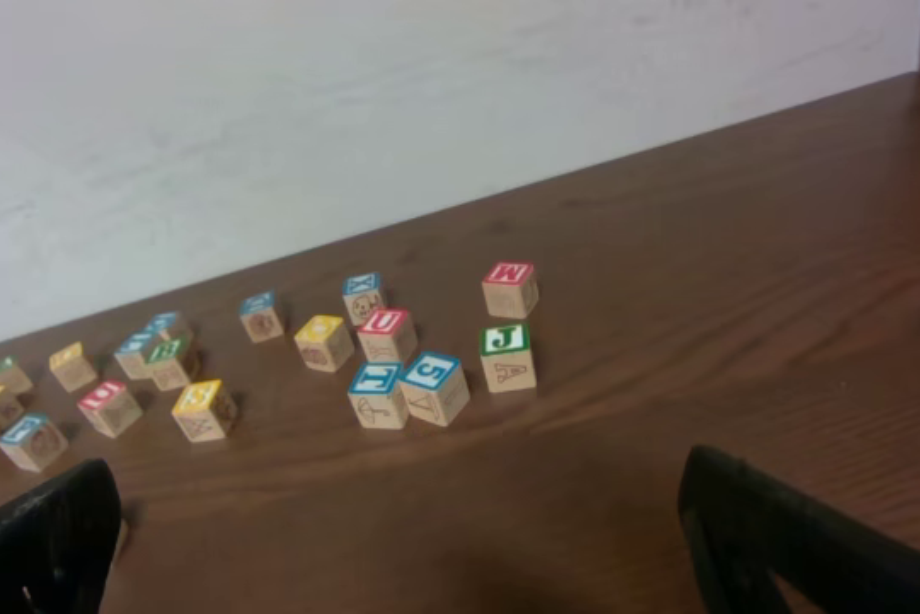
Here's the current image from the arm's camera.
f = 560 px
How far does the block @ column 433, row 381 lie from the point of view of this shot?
33.0 centimeters.
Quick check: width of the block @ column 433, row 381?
3.7 centimeters.
